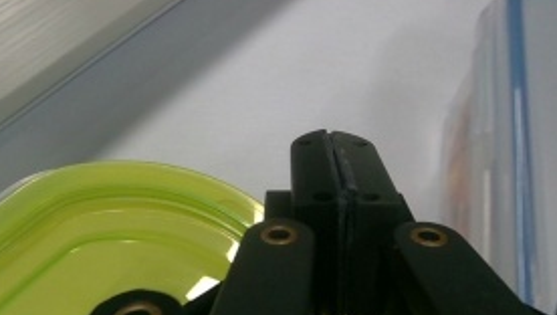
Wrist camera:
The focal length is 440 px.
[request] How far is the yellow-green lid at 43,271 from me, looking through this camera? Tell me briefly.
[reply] Looks like 154 mm.
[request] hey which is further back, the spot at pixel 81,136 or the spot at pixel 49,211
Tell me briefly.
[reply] The spot at pixel 81,136 lies farther out.
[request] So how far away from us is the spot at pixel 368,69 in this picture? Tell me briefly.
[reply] Looks like 214 mm.
